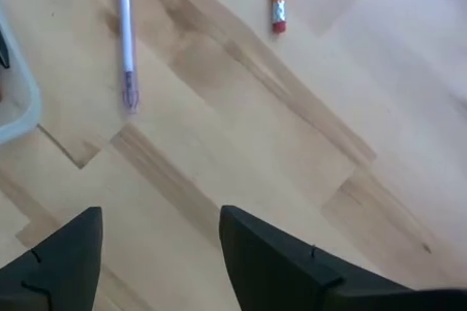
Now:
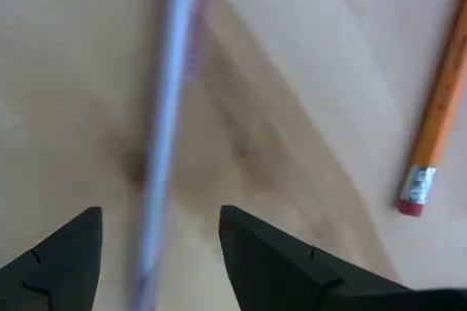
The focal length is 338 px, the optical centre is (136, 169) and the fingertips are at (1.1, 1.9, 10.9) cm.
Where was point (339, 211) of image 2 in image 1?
[238, 36]
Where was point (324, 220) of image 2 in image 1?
[230, 41]
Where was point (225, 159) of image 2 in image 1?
[163, 16]
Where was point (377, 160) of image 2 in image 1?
[252, 6]
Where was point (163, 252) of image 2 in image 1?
[137, 63]
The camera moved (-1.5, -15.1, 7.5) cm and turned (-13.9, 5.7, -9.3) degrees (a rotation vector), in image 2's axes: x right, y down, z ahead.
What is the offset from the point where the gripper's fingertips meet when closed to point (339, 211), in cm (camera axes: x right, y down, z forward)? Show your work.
Same point in image 1: (238, 36)
Lens distortion: small
With the camera's turn undone = (238, 36) rotated by (13.9, -5.7, 9.3) degrees = (242, -46)
Disparity in y = -46 - 211 = -257 px
Pixels from centre = -46 - 169 = -215 px
Depth = (focal length × move down - pixels from centre × move ahead) / disparity = (338 × (-15.1) - (-215) × 7.5) / (-257) = (-5103.8 - (-1612.5)) / (-257) = -3491.3 / (-257) = 13.6 cm
Right of the camera = (x - centre x) × depth / focal length = (339 - 136) × 13.6 / 338 = 8.2 cm
Down from the camera = (y - centre y) × depth / focal length = (211 - 169) × 13.6 / 338 = 1.7 cm
Offset = (right, down, depth) - fingertips = (8.2, 1.7, 13.6) - (1.1, 1.9, 10.9) = (7.1, -0.2, 2.7) cm
Is that point where the fingertips would close? no
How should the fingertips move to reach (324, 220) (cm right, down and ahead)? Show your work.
Same point in image 1: (230, 41)
Lens distortion: small
With the camera's turn undone = (230, 41) rotated by (13.9, -5.7, 9.3) degrees = (232, -42)
Disparity in y = -42 - 220 = -262 px
Pixels from centre = -42 - 169 = -211 px
Depth = (focal length × move down - pixels from centre × move ahead) / disparity = (338 × (-15.1) - (-211) × 7.5) / (-262) = (-5103.8 - (-1582.5)) / (-262) = -3521.3 / (-262) = 13.4 cm
Right of the camera = (x - centre x) × depth / focal length = (324 - 136) × 13.4 / 338 = 7.5 cm
Down from the camera = (y - centre y) × depth / focal length = (220 - 169) × 13.4 / 338 = 2.0 cm
Offset = (right, down, depth) - fingertips = (7.5, 2.0, 13.4) - (1.1, 1.9, 10.9) = (6.4, 0.1, 2.5) cm
Is that point where the fingertips would close? no
